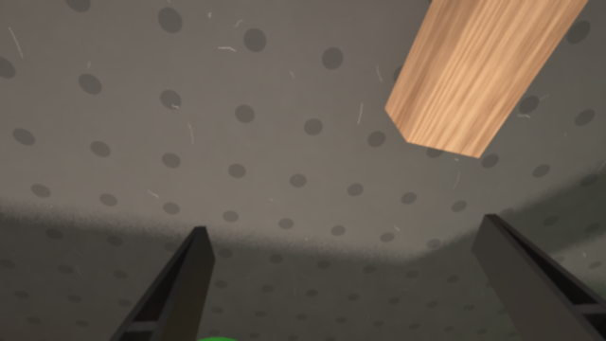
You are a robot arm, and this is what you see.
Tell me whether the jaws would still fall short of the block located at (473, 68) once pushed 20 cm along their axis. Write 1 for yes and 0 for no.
0
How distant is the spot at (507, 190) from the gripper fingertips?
about 25.1 cm
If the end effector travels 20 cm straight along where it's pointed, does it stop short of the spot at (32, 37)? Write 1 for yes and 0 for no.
0
